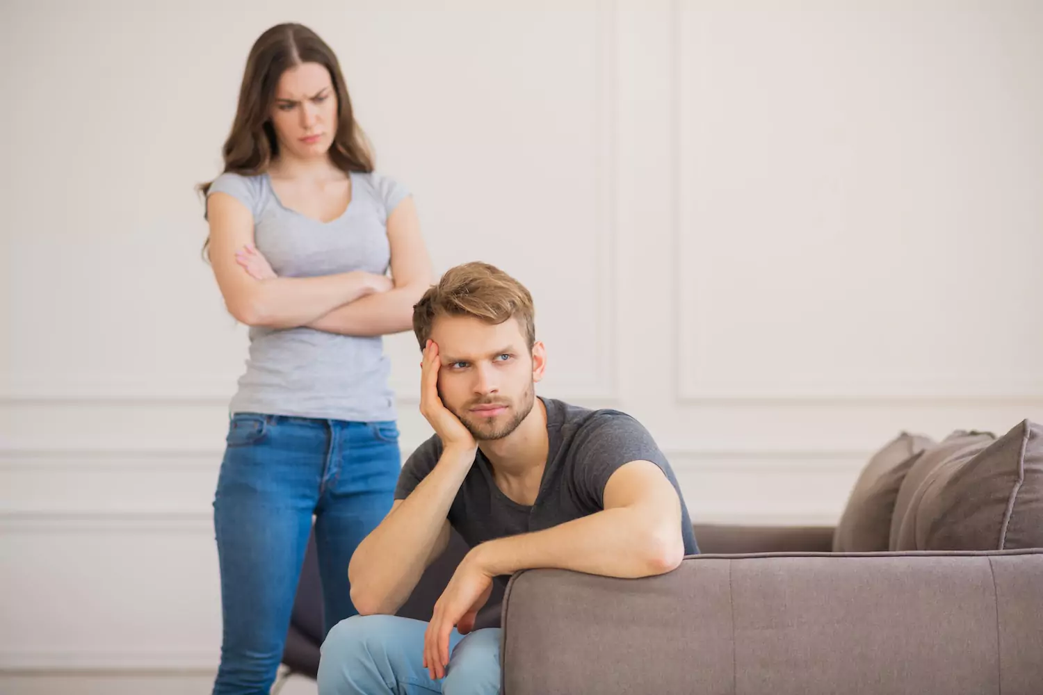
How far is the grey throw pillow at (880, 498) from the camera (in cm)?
561.8
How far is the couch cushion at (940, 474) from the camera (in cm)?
550.3
